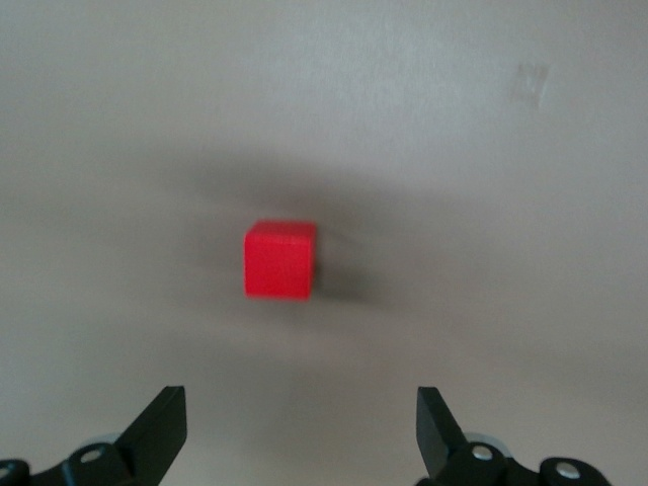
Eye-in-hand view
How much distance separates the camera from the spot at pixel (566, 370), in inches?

The camera is 14.0 inches from the spot at pixel (566, 370).

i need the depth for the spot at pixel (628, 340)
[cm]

I'd estimate 34.5 centimetres.

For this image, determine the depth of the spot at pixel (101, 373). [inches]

Approximately 14.8 inches.

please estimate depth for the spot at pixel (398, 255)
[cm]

It's about 33.0 centimetres away.

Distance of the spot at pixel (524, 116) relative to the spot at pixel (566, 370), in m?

The distance is about 0.230 metres.

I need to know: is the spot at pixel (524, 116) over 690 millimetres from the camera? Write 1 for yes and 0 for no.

0

